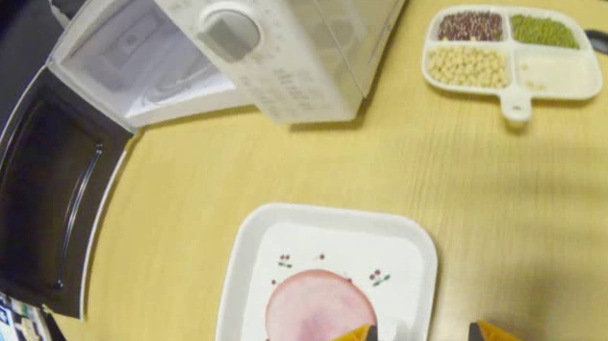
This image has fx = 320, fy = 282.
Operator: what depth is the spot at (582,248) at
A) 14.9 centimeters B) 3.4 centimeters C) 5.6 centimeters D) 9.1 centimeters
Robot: A) 14.9 centimeters
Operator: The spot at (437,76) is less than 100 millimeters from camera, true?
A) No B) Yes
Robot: A) No
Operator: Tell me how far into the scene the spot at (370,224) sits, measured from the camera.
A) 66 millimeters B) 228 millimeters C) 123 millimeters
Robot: B) 228 millimeters
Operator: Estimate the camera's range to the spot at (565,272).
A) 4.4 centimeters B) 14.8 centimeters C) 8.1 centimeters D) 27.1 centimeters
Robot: B) 14.8 centimeters
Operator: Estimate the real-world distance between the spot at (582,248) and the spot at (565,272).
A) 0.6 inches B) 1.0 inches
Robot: B) 1.0 inches
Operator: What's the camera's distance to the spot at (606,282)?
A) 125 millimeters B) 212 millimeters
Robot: A) 125 millimeters
